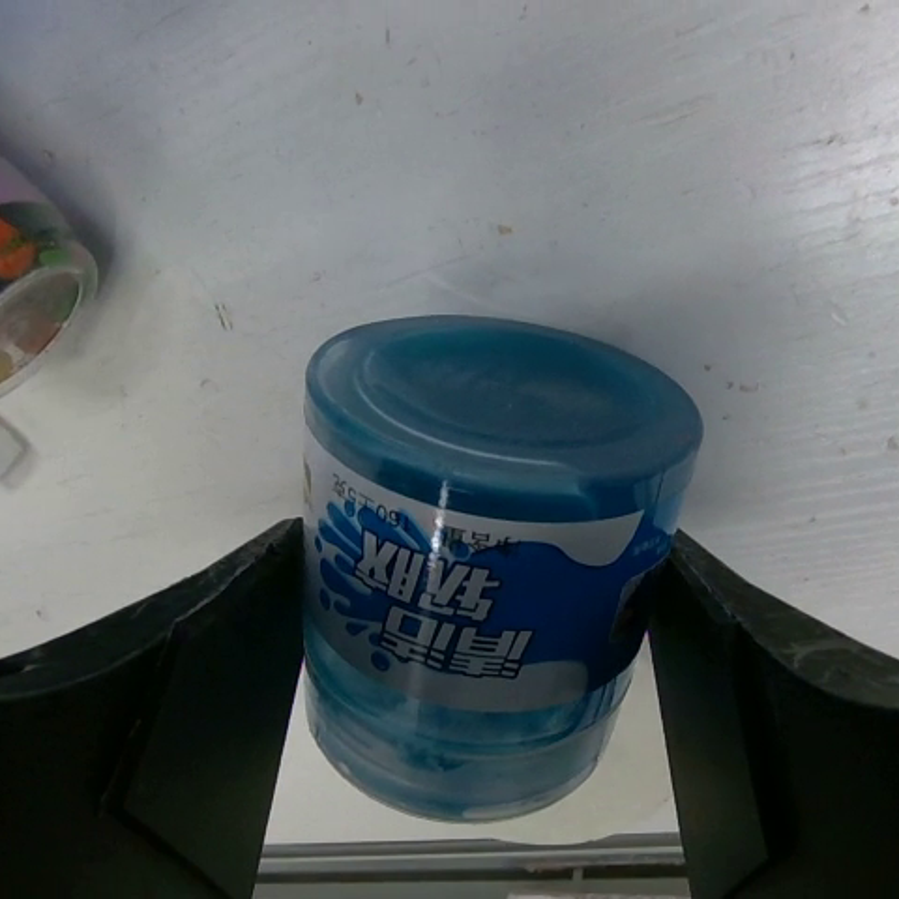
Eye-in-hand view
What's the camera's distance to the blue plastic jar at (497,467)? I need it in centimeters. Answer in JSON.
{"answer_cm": 10.0}
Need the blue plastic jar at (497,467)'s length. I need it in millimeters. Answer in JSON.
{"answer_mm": 89}
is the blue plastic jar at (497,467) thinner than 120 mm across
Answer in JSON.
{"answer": true}
